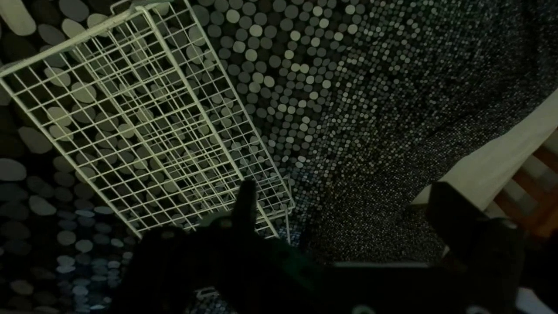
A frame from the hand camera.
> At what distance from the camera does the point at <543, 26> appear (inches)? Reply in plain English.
It's roughly 30.3 inches from the lens.
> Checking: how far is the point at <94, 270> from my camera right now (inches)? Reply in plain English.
Around 43.6 inches.
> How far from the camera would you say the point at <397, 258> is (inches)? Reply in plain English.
It's 39.1 inches away.
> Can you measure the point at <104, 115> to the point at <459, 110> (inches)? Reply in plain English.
Close to 35.5 inches.
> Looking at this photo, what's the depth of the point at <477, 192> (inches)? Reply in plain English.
The camera is 40.5 inches from the point at <477, 192>.
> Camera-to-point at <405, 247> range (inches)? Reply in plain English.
Estimated at 39.0 inches.
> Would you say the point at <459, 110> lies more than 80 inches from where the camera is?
No.
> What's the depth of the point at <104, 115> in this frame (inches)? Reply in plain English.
Roughly 32.0 inches from the viewpoint.
